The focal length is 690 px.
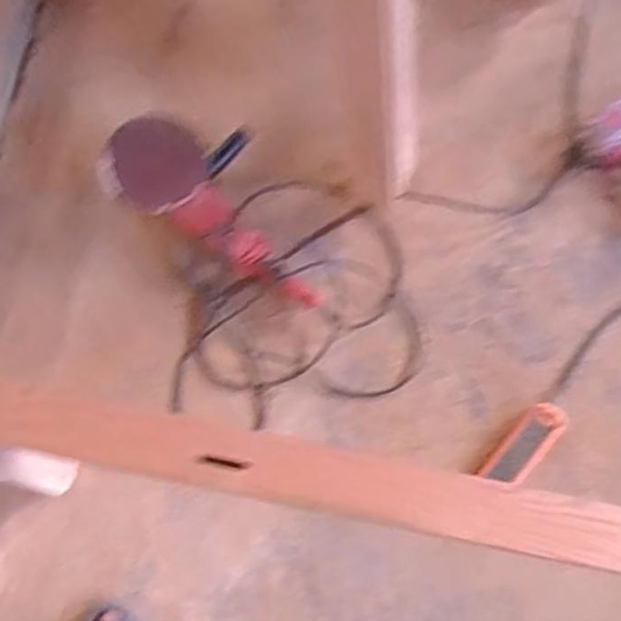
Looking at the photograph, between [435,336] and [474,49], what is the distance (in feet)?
2.276

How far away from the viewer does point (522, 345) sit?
49.98 inches

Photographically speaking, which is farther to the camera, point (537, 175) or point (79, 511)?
point (537, 175)

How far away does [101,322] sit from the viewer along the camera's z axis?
4.672ft

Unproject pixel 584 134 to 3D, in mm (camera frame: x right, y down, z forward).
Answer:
(545, -345, 1374)

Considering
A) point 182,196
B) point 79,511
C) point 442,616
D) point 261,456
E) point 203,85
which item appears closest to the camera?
point 261,456

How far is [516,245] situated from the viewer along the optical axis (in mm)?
1338

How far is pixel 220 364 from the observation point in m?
1.338

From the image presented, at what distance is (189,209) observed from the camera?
1.382m

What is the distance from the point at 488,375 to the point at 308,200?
51.2cm

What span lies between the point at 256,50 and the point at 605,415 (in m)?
1.046

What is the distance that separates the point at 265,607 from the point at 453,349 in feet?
1.894

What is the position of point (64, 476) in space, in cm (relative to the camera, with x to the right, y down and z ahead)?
(-40.5, 28.2, 118.3)

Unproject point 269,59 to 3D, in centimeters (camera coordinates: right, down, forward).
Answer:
(-7.6, -52.1, 158.9)

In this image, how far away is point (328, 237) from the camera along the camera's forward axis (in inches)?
54.76

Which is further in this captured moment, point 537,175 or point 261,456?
point 537,175

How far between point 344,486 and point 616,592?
2.191 ft

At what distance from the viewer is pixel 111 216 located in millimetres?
1424

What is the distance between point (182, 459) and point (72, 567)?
58.5 centimetres

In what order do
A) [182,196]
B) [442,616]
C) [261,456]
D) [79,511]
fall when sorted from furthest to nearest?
[182,196] → [79,511] → [442,616] → [261,456]

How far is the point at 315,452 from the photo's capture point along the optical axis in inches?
30.05

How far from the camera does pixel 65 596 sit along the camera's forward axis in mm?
1207

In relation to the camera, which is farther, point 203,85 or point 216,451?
point 203,85
